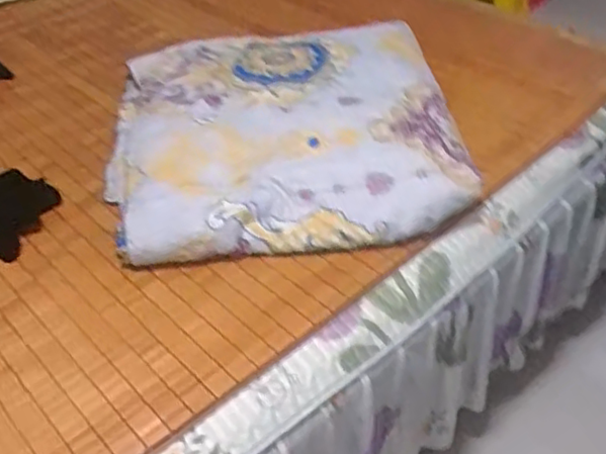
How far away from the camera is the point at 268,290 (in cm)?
100.7

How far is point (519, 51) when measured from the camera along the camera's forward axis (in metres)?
1.54

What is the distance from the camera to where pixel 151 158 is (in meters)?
1.11

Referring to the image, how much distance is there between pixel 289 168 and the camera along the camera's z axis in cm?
107.8

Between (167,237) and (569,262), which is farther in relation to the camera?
(569,262)

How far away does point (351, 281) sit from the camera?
39.57 inches

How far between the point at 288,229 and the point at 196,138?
0.22 m

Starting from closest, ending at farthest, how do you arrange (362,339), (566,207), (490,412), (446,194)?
(362,339)
(446,194)
(566,207)
(490,412)

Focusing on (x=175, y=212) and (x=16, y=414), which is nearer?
(x=16, y=414)

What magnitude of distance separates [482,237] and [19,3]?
4.848 ft

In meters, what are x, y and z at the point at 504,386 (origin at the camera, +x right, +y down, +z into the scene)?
(0.403, 0.320, 1.324)

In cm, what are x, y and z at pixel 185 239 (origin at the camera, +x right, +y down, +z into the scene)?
(-18.4, 1.9, 102.5)

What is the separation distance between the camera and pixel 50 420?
0.83 m

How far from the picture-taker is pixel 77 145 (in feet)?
4.36

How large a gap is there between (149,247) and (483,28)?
1.11 metres

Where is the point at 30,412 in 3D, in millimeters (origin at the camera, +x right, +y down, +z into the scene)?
(-353, 240, 849)

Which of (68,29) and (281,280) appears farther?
(68,29)

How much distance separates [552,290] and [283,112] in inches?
24.22

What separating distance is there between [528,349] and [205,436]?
767 mm

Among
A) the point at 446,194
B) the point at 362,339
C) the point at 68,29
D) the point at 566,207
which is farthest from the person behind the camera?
the point at 68,29

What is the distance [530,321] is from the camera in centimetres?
127.0

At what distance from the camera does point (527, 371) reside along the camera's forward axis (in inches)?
53.27
